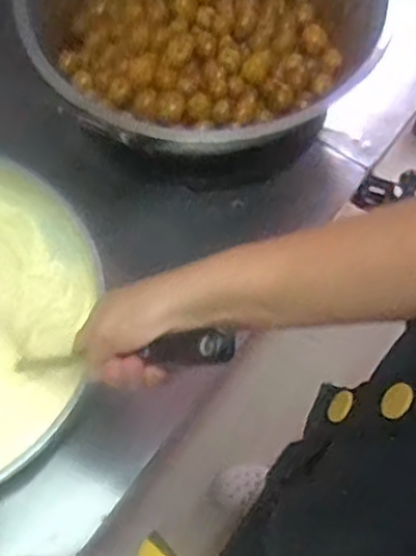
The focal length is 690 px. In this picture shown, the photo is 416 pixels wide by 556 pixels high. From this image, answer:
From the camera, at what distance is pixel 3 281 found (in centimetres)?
70.4

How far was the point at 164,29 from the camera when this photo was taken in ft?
2.713

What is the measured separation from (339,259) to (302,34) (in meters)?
0.516

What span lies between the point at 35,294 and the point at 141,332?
0.905ft

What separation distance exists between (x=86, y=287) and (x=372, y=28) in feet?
1.492

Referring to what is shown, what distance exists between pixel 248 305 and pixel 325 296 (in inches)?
1.89

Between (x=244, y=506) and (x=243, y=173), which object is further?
(x=244, y=506)

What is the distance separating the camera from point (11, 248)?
2.387 ft

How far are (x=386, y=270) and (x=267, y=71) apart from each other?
47.3cm

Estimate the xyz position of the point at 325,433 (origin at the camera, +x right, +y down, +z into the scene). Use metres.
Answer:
(0.056, 0.074, 0.323)

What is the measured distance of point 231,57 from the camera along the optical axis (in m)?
0.816

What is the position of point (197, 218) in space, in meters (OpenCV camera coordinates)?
(-0.014, -0.066, 0.853)

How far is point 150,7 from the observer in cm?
86.1

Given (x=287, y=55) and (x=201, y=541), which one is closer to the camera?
(x=287, y=55)

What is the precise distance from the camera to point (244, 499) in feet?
4.232

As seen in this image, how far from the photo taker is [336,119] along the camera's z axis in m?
1.223

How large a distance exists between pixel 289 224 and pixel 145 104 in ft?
0.717

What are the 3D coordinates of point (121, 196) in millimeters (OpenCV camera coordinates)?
(-107, -95, 871)

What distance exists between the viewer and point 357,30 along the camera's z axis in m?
0.902

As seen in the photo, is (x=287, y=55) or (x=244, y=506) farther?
(x=244, y=506)

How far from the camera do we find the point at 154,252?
83.9 centimetres
